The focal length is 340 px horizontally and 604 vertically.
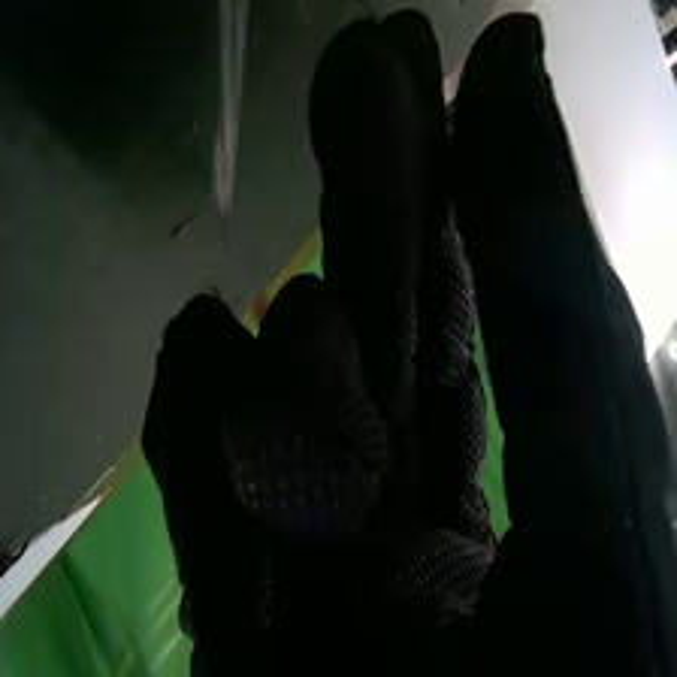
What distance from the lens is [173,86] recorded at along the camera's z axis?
0.081 meters

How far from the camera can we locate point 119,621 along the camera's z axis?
1.212 m

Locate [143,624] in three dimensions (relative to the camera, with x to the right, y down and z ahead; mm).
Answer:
(-716, 586, 1223)

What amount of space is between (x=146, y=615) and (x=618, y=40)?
115.18 inches

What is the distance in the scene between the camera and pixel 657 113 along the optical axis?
2017 mm

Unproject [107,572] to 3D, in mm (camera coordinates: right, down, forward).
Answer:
(-837, 475, 1207)

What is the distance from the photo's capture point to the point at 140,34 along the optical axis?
66mm

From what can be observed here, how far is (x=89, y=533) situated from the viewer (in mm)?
1198

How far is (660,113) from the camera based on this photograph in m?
2.014

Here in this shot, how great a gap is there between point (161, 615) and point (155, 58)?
144.5 centimetres

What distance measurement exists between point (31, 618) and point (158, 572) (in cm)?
39.6

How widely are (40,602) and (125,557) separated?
26.7 cm

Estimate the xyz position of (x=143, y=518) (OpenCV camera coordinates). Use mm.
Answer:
(-713, 369, 1220)

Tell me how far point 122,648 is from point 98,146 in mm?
1499

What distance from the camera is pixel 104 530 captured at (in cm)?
120.5

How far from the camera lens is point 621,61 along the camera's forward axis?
79.56 inches

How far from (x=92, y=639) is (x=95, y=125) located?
1.530 meters

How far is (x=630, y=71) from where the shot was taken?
2019 mm
